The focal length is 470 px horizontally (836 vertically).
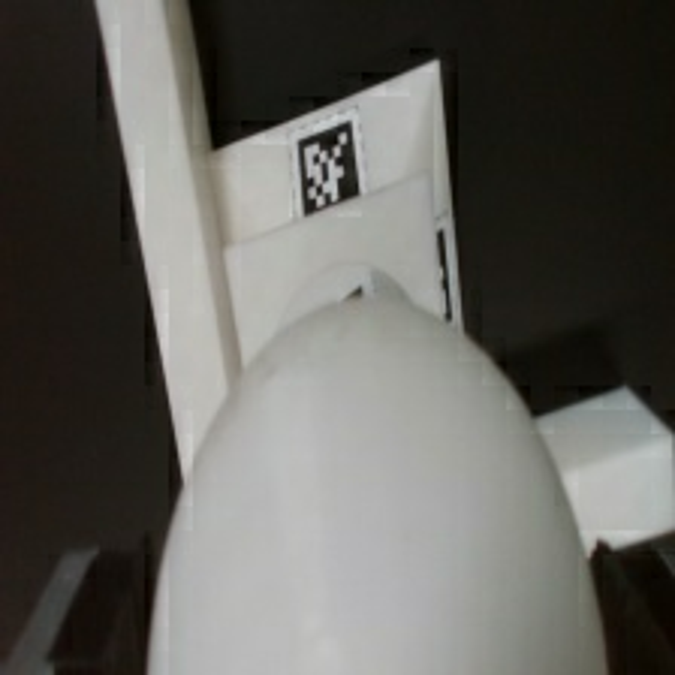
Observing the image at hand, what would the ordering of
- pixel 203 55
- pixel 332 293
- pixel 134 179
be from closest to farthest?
pixel 332 293 → pixel 134 179 → pixel 203 55

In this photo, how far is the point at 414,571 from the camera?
0.144 feet

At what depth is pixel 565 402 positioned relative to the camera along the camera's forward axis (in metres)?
0.197

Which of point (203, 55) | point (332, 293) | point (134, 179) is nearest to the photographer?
point (332, 293)

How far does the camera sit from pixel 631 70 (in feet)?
0.588

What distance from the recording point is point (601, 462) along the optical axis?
6.62 inches

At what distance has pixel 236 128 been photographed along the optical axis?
0.182m

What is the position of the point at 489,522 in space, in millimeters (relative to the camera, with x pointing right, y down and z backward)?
(15, 11, -48)

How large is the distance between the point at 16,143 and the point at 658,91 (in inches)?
9.65

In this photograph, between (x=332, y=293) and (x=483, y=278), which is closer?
(x=332, y=293)

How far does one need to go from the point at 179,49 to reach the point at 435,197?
0.306 feet

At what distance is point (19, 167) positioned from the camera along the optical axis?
18.5cm

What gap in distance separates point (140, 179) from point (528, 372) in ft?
0.501

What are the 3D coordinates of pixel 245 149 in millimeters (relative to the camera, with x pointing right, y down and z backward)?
(-36, -38, -176)

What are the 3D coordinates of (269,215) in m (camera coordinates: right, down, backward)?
(-0.027, -0.024, -0.174)

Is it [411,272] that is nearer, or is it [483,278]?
[411,272]

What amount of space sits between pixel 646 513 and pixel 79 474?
22.1cm

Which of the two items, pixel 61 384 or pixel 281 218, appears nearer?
pixel 281 218

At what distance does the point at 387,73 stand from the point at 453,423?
142mm

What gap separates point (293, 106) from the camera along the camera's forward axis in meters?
0.181

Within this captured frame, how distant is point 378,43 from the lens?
17.8cm

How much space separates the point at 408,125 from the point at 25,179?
0.148m

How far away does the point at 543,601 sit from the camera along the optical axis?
0.048 meters
